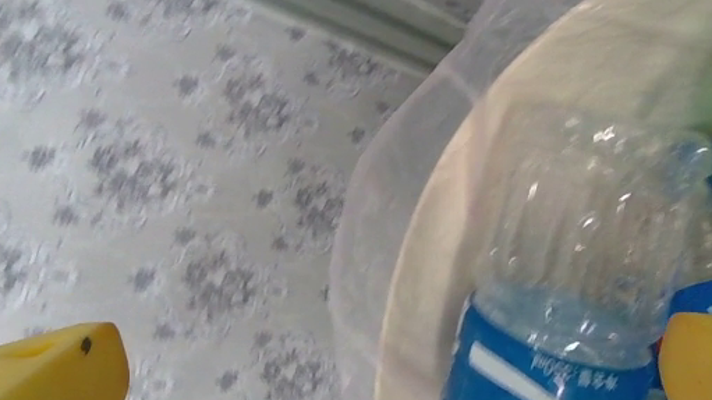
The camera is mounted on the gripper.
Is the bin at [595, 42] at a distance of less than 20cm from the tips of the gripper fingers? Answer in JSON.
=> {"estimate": true}
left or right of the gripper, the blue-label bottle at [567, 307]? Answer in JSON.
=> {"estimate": "right"}
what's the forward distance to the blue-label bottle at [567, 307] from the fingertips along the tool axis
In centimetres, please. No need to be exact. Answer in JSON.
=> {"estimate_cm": 6}
